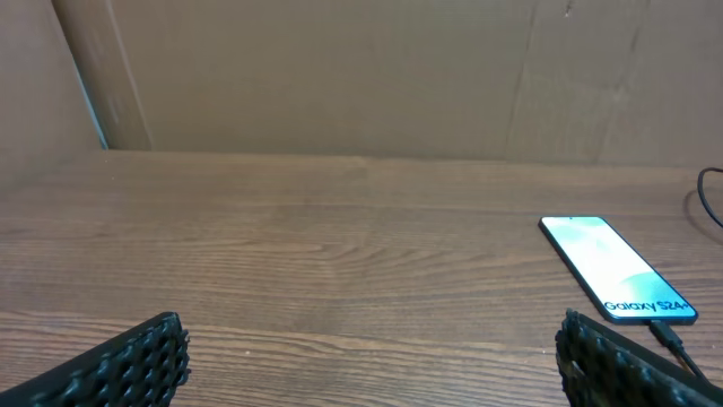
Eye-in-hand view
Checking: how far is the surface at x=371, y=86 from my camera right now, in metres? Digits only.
0.576
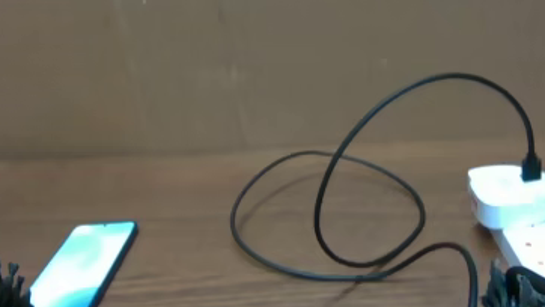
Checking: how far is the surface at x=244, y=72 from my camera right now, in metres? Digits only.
0.637
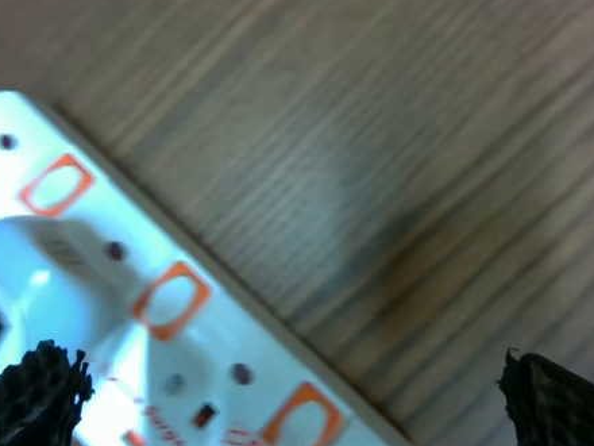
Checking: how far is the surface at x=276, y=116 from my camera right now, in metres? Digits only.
0.158
